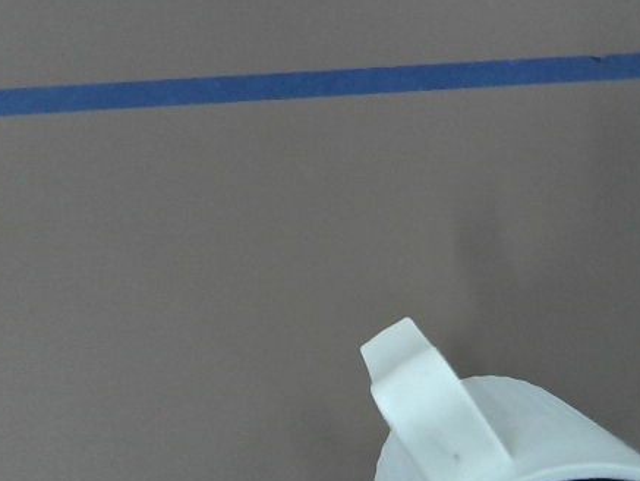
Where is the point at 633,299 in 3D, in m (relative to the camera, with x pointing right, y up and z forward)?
(0.123, -0.023, 0.261)

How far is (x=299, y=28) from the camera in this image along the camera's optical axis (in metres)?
0.261

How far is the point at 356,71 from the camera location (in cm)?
26.1

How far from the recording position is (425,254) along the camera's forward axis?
263 mm

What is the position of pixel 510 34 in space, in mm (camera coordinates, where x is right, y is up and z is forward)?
(73, 79, 260)

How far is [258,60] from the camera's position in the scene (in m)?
0.262

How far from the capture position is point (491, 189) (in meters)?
0.261

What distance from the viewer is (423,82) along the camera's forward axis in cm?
26.1

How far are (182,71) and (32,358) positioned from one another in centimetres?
12.4

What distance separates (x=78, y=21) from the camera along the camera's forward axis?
0.263m

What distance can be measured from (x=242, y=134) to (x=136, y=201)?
0.048m

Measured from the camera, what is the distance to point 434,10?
0.853 feet

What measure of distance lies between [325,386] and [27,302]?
0.119 meters

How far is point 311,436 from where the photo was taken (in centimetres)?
26.6

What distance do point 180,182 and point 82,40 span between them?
0.064 meters

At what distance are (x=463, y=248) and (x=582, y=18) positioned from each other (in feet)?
0.325

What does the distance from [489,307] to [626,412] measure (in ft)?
0.227

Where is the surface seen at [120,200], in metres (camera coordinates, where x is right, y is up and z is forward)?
(-0.076, 0.015, 0.264)
